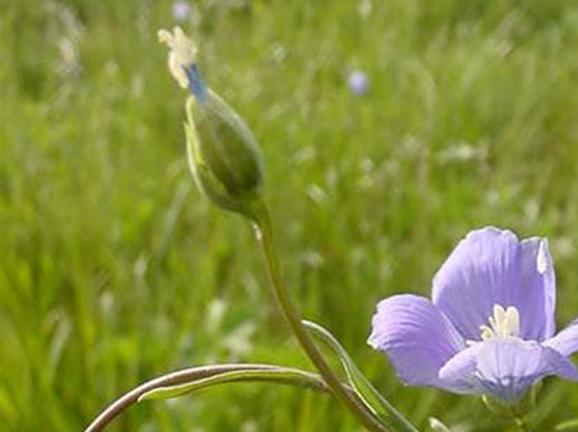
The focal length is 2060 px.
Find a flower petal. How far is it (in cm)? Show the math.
Pixel: (504, 368)
Endpoints: (438, 373), (571, 362)
Apparent size = √((571 - 438)² + (373 - 362)²) = 133 px
True size ≈ 1.3 cm
Distance from the camera = focal length · true size / apparent size = 2060 · 1.3 / 133 = 20.1 cm
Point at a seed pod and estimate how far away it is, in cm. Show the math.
Pixel: (223, 154)
Endpoints: (200, 97), (247, 214)
Apparent size = √((247 - 200)² + (214 - 97)²) = 126 px
True size ≈ 1.2 cm
Distance from the camera = focal length · true size / apparent size = 2060 · 1.2 / 126 = 19.6 cm
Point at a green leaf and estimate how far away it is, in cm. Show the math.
Pixel: (241, 376)
Endpoints: (140, 397), (316, 375)
Apparent size = √((316 - 140)² + (397 - 375)²) = 177 px
True size ≈ 1.7 cm
Distance from the camera = focal length · true size / apparent size = 2060 · 1.7 / 177 = 19.8 cm
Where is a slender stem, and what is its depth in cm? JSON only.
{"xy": [344, 392], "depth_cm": 19.6}
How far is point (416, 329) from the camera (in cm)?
21.4
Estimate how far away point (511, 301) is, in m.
0.234
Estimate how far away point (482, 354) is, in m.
0.205
